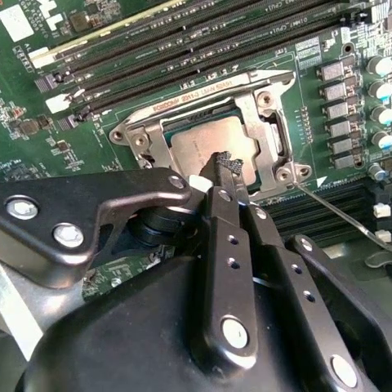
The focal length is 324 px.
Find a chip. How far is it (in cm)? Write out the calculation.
Location: (195, 143)
Edge pixels: (171, 144), (257, 151)
Size in pixels = √((257 - 171)² + (151 - 144)²) = 86 px
Real size ≈ 4.7 cm
Depth = focal length · real size / size in pixels = 324 · 4.7 / 86 = 17.7 cm
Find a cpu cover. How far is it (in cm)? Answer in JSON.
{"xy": [263, 102], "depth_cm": 16.4}
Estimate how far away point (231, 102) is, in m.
0.165
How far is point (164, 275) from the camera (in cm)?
7.9
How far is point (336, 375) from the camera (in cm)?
6.3
